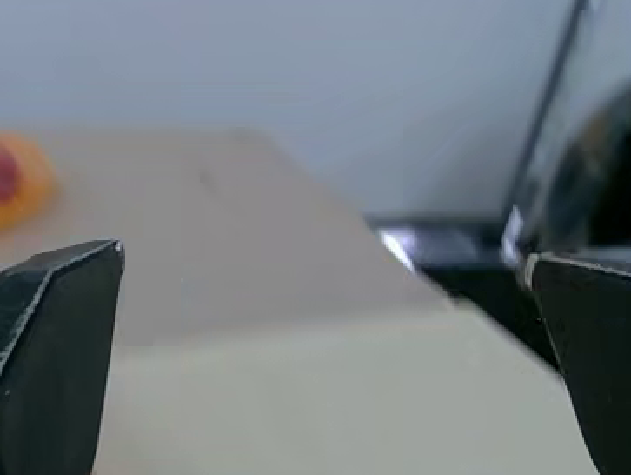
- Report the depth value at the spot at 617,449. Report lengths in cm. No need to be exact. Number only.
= 8
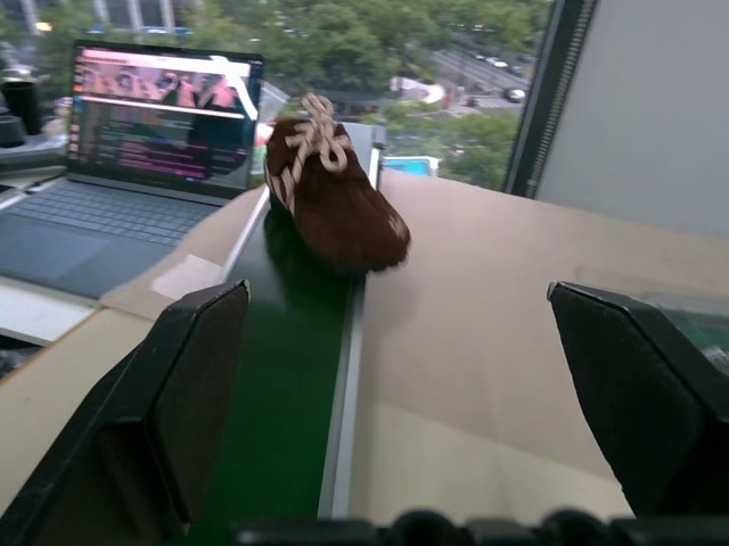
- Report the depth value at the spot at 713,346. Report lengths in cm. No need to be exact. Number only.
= 32
